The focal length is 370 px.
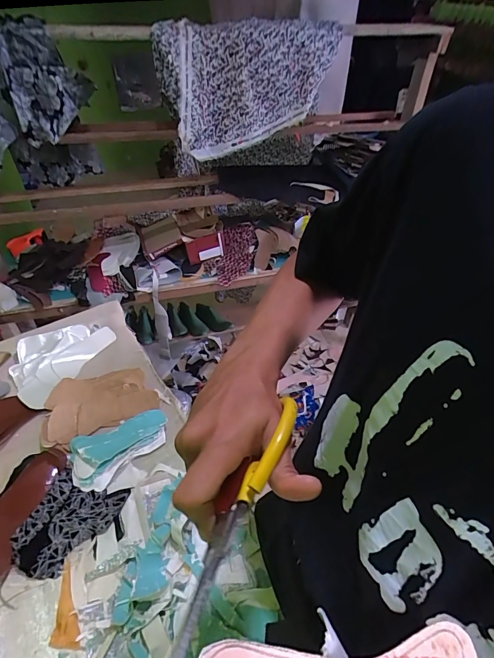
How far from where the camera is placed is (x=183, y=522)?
60.4 cm

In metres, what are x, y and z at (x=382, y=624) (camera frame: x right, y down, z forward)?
(0.096, 0.210, 0.263)

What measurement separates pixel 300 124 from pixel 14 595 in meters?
1.332

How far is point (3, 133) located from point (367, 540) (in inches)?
44.72

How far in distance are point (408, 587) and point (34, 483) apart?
63.8 centimetres

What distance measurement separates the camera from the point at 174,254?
1394 millimetres

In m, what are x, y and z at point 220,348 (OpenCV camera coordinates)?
(-0.142, 0.102, 1.975)

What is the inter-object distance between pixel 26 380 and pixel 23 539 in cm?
34.7

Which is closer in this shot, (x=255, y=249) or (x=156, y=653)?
(x=156, y=653)

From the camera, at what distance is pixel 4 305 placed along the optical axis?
113.5cm

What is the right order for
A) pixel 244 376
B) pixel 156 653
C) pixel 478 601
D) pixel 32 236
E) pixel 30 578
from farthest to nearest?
1. pixel 32 236
2. pixel 30 578
3. pixel 156 653
4. pixel 244 376
5. pixel 478 601

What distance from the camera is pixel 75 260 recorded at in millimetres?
1249

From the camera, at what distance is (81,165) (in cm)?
124.5

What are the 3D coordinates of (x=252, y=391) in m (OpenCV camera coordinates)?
(0.004, 0.049, 0.292)

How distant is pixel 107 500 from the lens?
2.135 feet

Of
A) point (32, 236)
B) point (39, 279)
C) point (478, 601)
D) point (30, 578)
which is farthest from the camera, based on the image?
point (32, 236)

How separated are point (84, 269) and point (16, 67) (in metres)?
0.574

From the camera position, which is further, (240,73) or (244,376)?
(240,73)

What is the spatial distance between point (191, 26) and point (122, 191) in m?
0.570

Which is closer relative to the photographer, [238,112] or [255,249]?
[238,112]

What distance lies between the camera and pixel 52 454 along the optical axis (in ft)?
2.228

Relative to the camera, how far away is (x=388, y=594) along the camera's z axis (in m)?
0.257

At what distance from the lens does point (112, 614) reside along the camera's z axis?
0.540 meters
